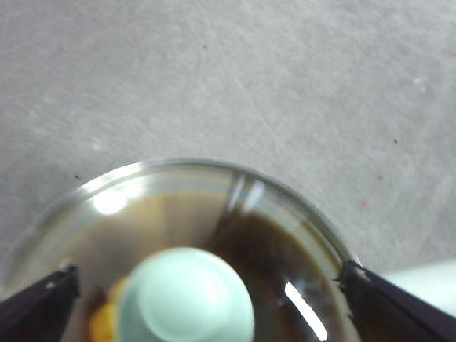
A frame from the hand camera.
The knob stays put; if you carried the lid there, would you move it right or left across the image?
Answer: Left.
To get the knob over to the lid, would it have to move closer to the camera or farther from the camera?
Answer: Farther.
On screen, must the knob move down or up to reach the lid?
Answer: Up.
